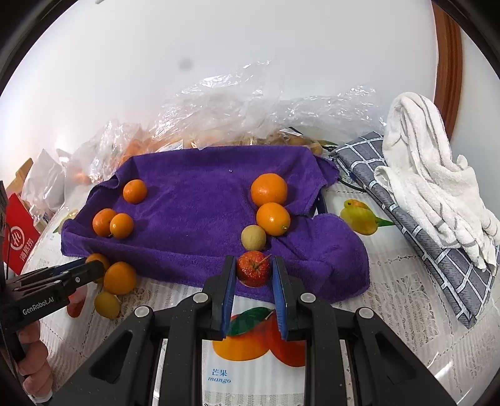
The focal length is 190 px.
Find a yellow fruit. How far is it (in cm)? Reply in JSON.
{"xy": [107, 304], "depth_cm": 12.3}
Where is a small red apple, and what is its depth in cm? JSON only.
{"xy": [253, 268], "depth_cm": 10.9}
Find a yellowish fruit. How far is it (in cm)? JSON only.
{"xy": [253, 237], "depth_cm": 17.2}
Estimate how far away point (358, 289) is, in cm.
13.8
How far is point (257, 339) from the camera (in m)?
0.124
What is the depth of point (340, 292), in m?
0.136
